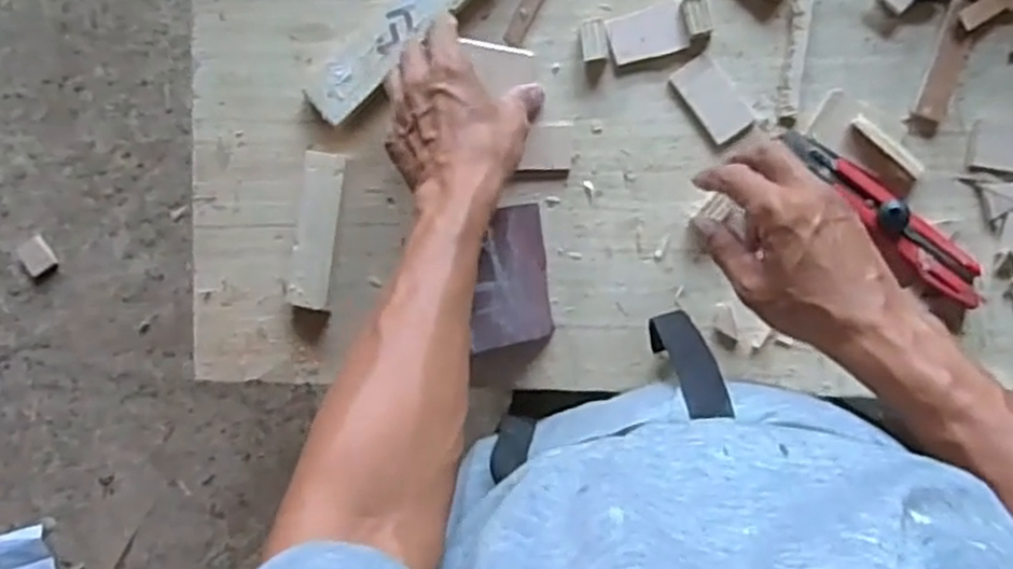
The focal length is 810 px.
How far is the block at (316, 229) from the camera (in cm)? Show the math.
Endpoints: (325, 152), (304, 308)
Physical size ~ 11.8 cm
Size in pixels = sqrt((325 - 304)**2 + (308 - 152)**2) = 157 px
Distance from the camera = focal length * physical size / size in pixels = 810 * 11.8 / 157 = 60.9 cm
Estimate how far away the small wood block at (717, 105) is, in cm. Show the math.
Endpoints: (686, 63), (739, 134)
Physical size ~ 6.4 cm
Size in pixels = sqrt((739 - 686)**2 + (134 - 63)**2) = 89 px
Distance from the camera = focal length * physical size / size in pixels = 810 * 6.4 / 89 = 58.2 cm
